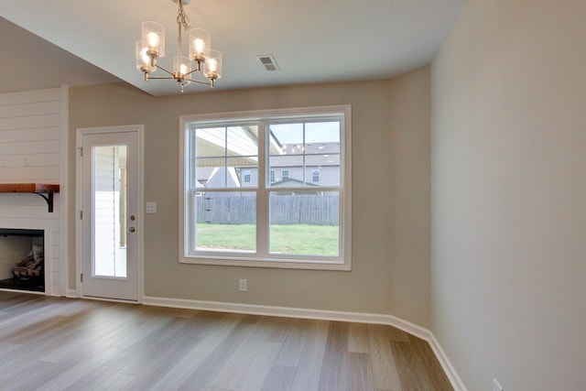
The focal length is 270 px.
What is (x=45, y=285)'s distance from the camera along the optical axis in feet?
11.6

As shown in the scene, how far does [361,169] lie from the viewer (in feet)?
9.16

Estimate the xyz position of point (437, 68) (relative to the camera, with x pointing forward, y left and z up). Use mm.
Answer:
(2281, -1218, 1075)

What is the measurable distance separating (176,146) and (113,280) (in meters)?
1.84

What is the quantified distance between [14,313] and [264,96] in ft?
12.0

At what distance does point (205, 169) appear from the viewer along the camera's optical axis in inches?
128

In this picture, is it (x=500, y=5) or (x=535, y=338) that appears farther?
(x=500, y=5)

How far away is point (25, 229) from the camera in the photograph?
360 cm

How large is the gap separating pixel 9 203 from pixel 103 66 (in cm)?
272

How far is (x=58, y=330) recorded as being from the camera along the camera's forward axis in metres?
2.61

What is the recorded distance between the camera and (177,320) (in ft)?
9.27

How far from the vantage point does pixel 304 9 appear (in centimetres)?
176

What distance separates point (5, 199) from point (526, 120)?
5.51m

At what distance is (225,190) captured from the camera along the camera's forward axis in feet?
10.3

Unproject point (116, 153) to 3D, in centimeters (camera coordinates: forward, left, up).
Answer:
(337, 220, 53)

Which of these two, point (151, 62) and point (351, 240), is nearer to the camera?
point (151, 62)

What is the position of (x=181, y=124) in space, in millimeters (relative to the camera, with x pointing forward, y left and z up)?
(3186, 1312, 831)

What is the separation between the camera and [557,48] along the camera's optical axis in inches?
37.3

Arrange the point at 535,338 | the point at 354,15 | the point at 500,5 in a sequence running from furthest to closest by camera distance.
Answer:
the point at 354,15 > the point at 500,5 > the point at 535,338

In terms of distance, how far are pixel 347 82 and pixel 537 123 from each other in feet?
6.63

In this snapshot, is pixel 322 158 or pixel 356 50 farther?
pixel 322 158

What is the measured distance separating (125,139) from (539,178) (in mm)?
3806

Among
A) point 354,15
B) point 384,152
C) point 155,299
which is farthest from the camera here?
point 155,299
